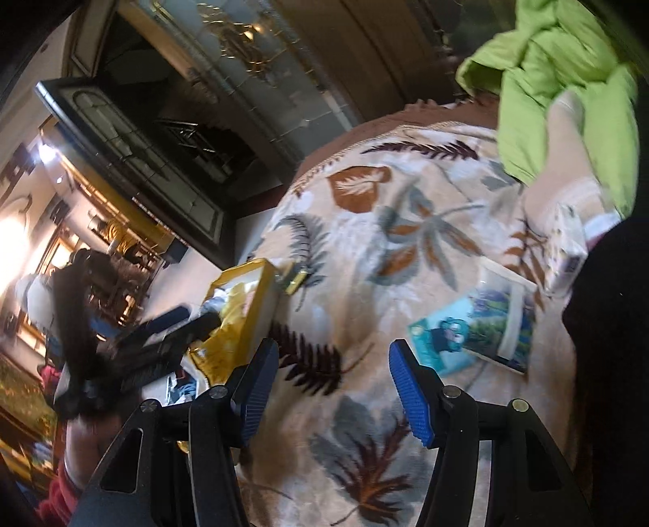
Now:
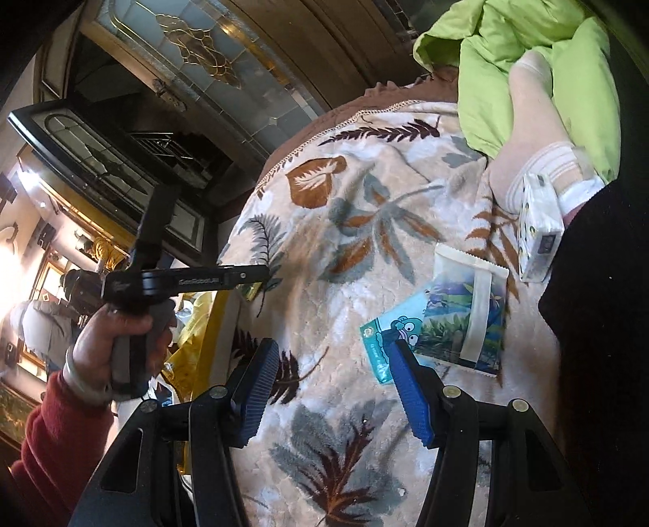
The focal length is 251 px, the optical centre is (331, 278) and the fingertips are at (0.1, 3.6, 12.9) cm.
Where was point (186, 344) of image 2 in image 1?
[221, 331]
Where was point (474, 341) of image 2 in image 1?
[509, 342]
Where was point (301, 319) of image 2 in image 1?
[347, 316]
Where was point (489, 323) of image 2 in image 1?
[522, 328]
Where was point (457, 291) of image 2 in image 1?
[497, 298]
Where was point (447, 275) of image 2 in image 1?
[489, 283]
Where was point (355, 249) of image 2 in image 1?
[401, 255]
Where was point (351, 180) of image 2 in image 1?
[397, 191]
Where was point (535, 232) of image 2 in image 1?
[564, 255]
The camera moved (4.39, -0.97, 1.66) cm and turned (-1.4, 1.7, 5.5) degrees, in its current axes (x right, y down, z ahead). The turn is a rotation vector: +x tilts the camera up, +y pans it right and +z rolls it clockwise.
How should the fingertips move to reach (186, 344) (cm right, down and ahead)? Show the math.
Match in image 1: (221, 331)
Lens distortion: too large to triangulate
Depth ≈ 27.7 cm
Right of the camera ≈ -18.7 cm
Down from the camera ≈ 8.5 cm
Offset = (right, down, depth) − fingertips = (-18.7, 8.5, 27.7) − (0.1, 3.6, 12.9) = (-18.8, 4.9, 14.8) cm
Between the fingers? no
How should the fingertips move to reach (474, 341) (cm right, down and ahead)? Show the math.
Match in image 1: (509, 342)
Lens distortion: too large to triangulate
Depth ≈ 14.7 cm
Right of the camera ≈ 9.8 cm
Down from the camera ≈ 4.3 cm
Offset = (right, down, depth) − fingertips = (9.8, 4.3, 14.7) − (0.1, 3.6, 12.9) = (9.7, 0.7, 1.8) cm
Between the fingers? no
